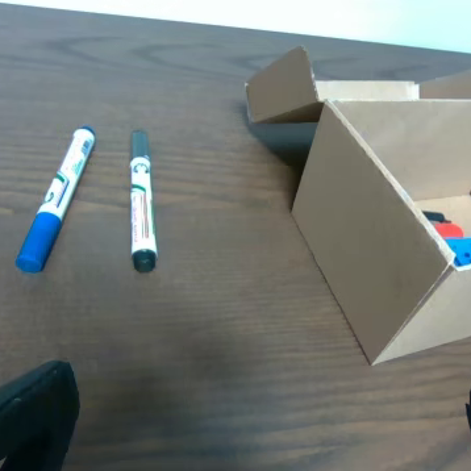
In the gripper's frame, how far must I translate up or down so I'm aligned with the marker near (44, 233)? Down: 4.2 cm.
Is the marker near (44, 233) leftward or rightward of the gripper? Left.
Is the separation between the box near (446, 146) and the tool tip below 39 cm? Yes.
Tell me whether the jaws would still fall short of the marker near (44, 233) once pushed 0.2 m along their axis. No.
